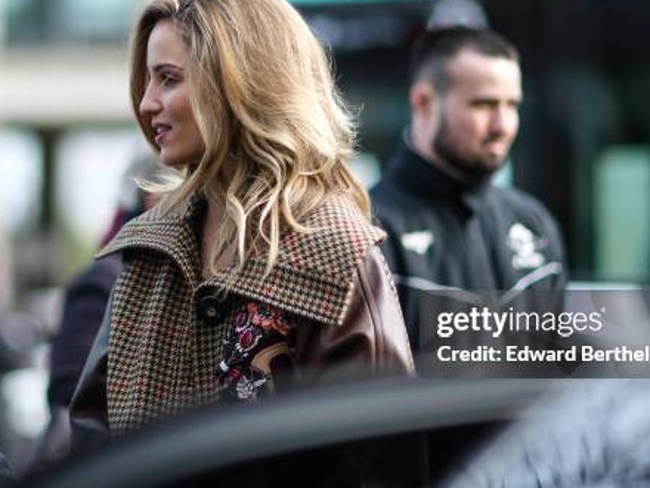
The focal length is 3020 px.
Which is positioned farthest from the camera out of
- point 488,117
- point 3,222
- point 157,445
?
point 3,222

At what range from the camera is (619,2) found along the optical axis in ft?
54.7

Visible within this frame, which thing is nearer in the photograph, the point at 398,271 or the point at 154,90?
the point at 154,90

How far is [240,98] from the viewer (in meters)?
4.90

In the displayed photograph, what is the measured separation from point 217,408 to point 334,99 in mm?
2320

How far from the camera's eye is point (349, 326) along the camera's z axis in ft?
15.0

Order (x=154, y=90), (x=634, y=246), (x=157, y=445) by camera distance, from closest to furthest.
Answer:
(x=157, y=445)
(x=154, y=90)
(x=634, y=246)

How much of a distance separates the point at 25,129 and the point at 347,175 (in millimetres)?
41992

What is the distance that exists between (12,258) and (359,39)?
2795 cm

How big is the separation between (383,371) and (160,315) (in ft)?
2.55

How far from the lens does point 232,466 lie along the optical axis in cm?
318

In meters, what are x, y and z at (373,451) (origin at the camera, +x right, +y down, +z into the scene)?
(0.05, 0.23, 3.32)

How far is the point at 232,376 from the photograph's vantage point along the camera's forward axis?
455cm

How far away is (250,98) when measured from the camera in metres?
4.91

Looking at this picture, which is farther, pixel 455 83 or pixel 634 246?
pixel 634 246

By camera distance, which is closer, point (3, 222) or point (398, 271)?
point (398, 271)

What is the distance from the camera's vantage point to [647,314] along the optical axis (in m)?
4.44

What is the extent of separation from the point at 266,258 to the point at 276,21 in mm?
575

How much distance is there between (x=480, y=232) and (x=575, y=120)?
28.7 feet

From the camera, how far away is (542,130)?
1662 centimetres

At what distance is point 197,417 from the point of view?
3.25m

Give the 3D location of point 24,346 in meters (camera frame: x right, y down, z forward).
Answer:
(-1.98, 0.68, 19.96)

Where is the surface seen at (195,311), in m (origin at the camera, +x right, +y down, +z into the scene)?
(-0.20, 0.11, 4.72)
